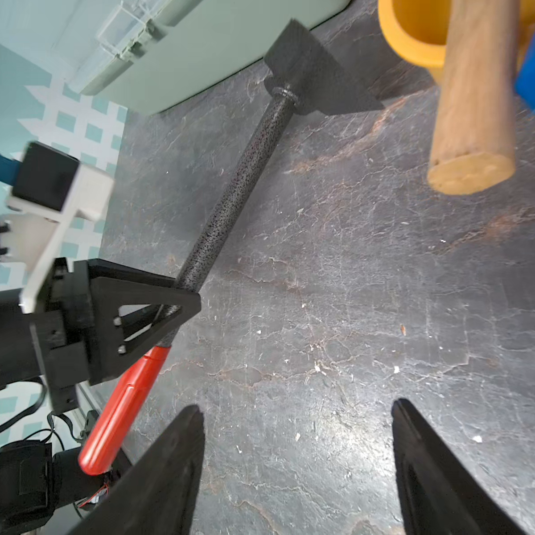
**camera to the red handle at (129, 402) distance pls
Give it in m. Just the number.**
0.241

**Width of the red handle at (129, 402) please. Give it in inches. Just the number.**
1.0

